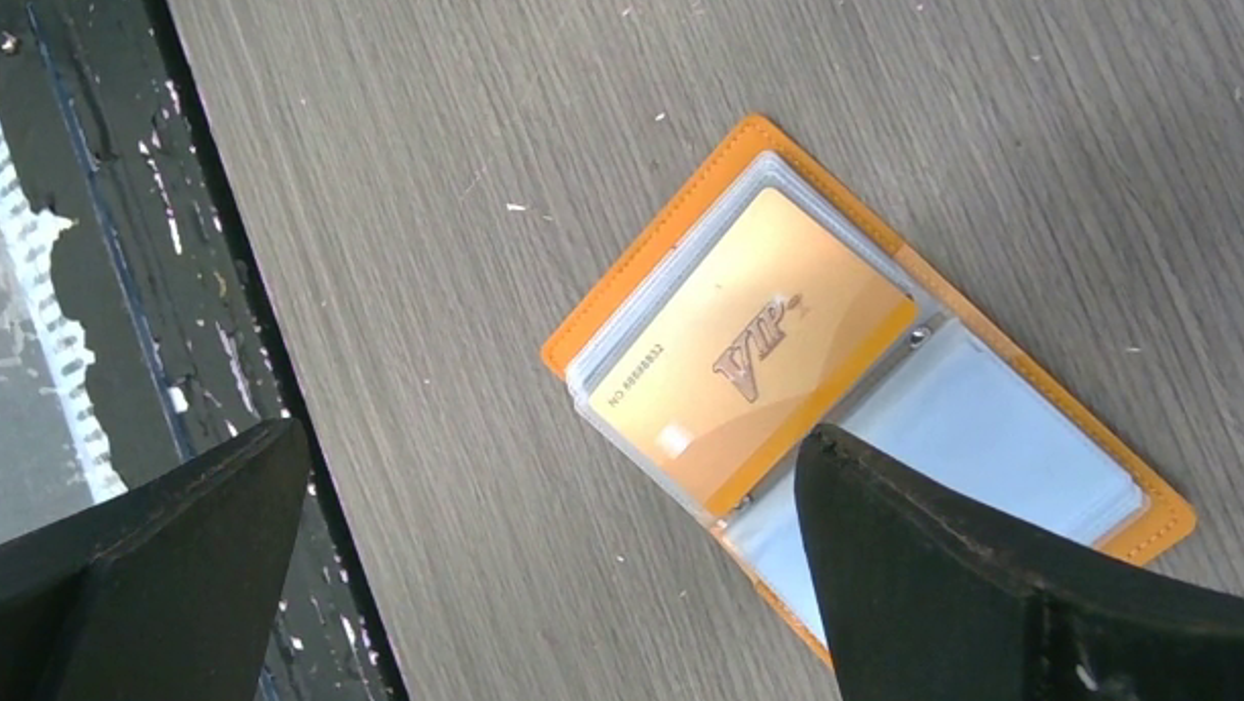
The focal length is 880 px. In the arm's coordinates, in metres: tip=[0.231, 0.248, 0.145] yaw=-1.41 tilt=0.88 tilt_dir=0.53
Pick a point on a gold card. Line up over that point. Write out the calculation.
Gold card: pixel (784, 314)
Spot straight below the gripper: (710, 370)
Offset right in the image ≈ 0.021 m
Offset up in the image ≈ 0.017 m
Image right, in the arm's axes = (cos(yaw), sin(yaw)) = (cos(-1.41), sin(-1.41)) = (0.160, -0.987)
Image up, in the arm's axes = (-sin(yaw), cos(yaw)) = (0.987, 0.160)
Move = offset right × image right + offset up × image up = 0.021 × (0.160, -0.987) + 0.017 × (0.987, 0.160) = (0.020, -0.018) m
Target = tip + move = (0.231, 0.248) + (0.020, -0.018) = (0.251, 0.230) m
Length of the move = √(0.020² + (-0.018)²) = 0.027 m
Lined up already (within 0.02 m)? 0.027 ≥ 0.02, so no
